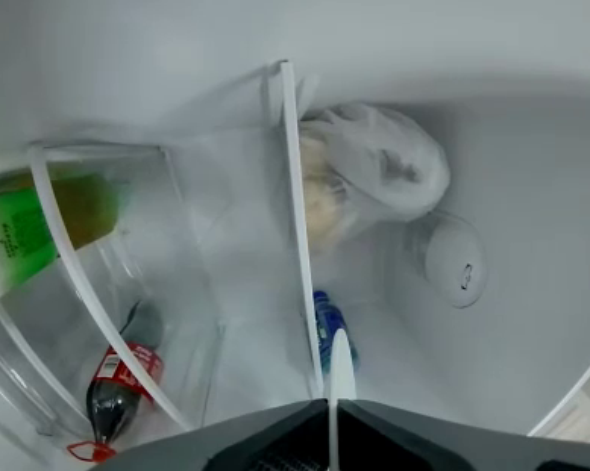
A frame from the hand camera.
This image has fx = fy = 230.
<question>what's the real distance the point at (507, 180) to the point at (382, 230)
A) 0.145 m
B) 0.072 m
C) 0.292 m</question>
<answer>C)</answer>
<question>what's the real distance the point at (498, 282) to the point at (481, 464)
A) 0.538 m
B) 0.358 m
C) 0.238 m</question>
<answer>C)</answer>
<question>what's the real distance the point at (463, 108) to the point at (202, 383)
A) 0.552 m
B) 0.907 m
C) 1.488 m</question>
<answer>A)</answer>
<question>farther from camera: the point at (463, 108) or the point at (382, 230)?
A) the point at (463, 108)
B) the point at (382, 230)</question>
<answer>B)</answer>
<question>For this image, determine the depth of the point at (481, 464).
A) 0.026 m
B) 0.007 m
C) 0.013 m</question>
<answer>A)</answer>
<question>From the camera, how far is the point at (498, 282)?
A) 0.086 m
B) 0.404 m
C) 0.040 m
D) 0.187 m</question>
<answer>D)</answer>
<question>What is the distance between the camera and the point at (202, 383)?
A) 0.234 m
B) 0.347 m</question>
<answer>B)</answer>
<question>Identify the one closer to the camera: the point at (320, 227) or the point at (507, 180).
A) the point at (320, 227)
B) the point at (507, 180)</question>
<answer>B)</answer>
